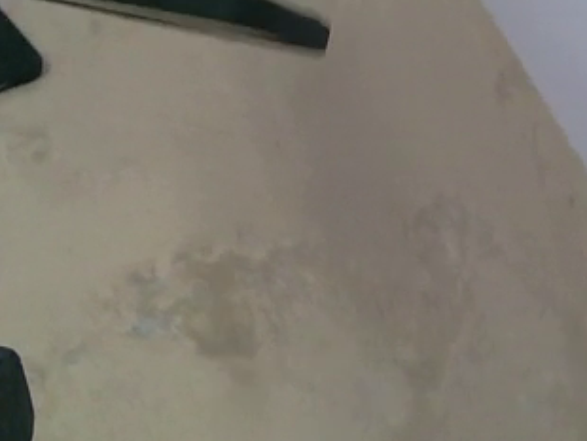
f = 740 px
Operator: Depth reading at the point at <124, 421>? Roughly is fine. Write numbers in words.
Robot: Forty-two centimetres
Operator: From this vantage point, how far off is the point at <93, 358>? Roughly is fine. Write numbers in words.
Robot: Forty-four centimetres
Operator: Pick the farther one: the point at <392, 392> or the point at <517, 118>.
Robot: The point at <517, 118>
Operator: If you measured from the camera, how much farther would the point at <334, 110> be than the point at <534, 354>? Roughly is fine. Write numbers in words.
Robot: Eight centimetres
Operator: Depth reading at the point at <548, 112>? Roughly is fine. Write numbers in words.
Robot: Seventy-two centimetres
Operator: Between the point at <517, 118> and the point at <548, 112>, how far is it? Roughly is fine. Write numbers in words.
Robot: Four centimetres
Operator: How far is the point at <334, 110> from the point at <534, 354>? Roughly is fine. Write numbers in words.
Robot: Twenty-five centimetres
